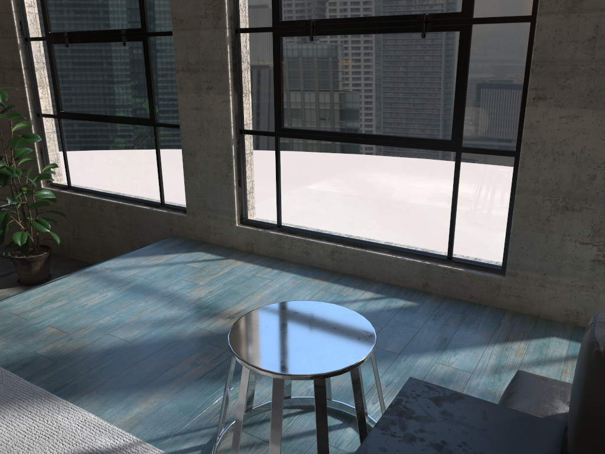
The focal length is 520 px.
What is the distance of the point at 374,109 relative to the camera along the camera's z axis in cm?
293

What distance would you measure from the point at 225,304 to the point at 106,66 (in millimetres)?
2265

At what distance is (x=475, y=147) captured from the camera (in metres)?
2.70

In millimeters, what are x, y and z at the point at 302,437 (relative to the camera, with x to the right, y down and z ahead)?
(1, 740, 1846)

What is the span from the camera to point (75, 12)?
4.00 meters

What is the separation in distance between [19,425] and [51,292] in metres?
1.22

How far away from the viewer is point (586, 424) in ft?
3.84

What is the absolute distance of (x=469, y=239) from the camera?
284cm

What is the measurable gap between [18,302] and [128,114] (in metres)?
1.70

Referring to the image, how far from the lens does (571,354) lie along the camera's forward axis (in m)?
2.34

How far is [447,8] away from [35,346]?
8.40 ft

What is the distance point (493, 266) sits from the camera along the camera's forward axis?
9.20ft

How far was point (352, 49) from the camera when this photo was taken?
9.54 feet

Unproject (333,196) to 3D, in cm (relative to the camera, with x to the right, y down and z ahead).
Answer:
(19, -19, 323)

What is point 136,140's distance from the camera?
159 inches

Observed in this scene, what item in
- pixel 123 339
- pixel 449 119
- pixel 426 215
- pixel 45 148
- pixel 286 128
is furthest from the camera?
pixel 45 148

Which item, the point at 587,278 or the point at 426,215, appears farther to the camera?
the point at 426,215

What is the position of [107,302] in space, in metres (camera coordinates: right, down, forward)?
(-1.07, 0.41, 2.88)

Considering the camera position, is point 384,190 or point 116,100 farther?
point 116,100

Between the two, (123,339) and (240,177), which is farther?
(240,177)

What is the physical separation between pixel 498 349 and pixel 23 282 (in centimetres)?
363

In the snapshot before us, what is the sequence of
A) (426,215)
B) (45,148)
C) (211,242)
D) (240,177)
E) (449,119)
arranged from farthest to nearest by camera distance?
1. (45,148)
2. (211,242)
3. (240,177)
4. (426,215)
5. (449,119)

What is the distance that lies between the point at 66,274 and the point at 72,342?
84.6 inches
